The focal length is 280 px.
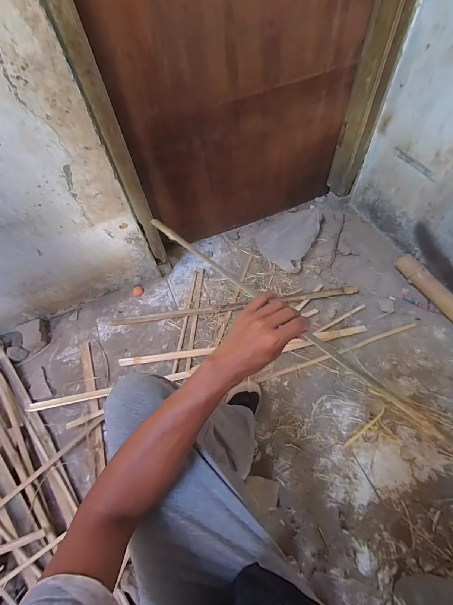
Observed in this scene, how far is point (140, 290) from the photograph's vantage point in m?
1.096

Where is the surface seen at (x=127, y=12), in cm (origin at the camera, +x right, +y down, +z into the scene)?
(-22.6, -66.2, 63.9)

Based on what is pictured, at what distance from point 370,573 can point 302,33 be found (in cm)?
137.7

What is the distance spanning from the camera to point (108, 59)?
68.3 centimetres

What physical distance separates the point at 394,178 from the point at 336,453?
0.943 meters

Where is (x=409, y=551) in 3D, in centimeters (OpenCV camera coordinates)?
(42.3, 57.4, 64.4)

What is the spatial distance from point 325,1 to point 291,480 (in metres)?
1.272

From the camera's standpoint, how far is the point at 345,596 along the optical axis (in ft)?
2.007

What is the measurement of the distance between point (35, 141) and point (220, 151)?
0.527 meters

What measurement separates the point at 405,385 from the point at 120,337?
3.083 ft

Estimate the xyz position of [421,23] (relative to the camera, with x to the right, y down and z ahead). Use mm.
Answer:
(532, -759, 761)

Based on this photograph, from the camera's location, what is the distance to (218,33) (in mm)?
716

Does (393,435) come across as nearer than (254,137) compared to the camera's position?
Yes

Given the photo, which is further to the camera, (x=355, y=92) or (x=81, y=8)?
(x=355, y=92)

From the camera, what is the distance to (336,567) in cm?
63.8

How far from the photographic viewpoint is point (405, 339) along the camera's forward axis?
0.907 metres

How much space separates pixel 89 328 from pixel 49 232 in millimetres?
374

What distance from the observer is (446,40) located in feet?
2.369

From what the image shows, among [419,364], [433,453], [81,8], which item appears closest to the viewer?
[81,8]

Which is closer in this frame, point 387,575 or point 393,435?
point 387,575

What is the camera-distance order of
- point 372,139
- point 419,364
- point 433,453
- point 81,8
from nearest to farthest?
point 81,8 → point 433,453 → point 419,364 → point 372,139

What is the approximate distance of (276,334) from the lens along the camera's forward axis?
1.187 ft

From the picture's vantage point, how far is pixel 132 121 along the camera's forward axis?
2.585ft
